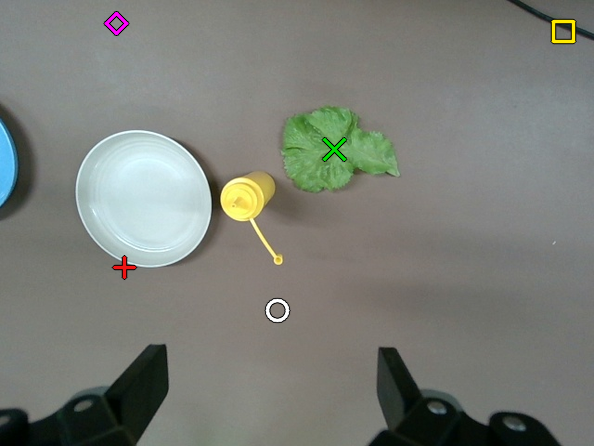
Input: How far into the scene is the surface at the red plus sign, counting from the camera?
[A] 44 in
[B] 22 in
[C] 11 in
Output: [B]
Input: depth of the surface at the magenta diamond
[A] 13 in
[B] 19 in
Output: [B]
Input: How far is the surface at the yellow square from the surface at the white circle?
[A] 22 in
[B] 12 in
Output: [A]
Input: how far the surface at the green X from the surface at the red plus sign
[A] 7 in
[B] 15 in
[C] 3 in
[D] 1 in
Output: [B]
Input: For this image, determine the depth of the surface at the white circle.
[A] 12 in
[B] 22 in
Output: [B]
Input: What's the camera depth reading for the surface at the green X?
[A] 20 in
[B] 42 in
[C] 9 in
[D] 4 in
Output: [A]
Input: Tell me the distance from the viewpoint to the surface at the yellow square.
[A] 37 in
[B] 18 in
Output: [B]
